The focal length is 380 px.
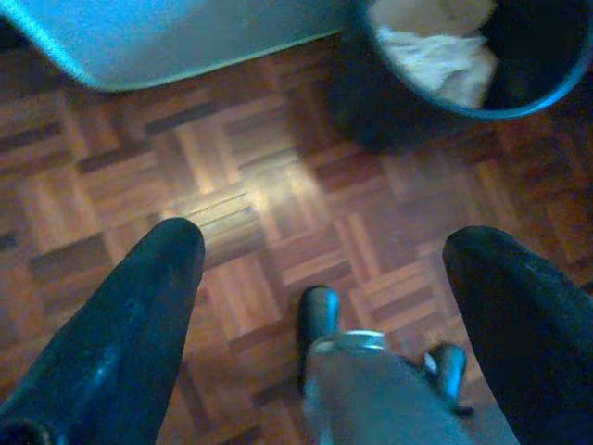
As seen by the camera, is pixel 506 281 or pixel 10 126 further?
pixel 10 126

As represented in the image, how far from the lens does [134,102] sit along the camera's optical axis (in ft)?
1.945

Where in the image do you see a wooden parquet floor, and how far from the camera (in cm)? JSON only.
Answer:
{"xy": [260, 213], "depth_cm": 61.2}

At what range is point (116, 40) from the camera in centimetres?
43.6

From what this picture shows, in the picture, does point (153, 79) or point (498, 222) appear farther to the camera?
point (498, 222)

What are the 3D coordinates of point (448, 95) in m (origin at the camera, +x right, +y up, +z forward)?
(0.198, 0.172, 0.491)

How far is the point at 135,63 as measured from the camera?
1.647ft

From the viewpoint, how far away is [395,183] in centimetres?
64.7

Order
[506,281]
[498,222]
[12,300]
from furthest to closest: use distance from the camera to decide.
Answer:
[498,222] > [12,300] > [506,281]

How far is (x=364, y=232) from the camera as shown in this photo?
0.635 meters

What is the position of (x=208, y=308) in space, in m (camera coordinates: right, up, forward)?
(-0.142, -0.131, 0.589)

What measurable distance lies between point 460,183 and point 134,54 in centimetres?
55.3

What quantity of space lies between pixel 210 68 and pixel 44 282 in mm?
414

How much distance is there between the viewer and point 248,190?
611 mm

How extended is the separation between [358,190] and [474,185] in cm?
21.6

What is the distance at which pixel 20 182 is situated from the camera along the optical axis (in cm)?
56.7

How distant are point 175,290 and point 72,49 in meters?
0.473

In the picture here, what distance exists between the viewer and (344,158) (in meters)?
0.638
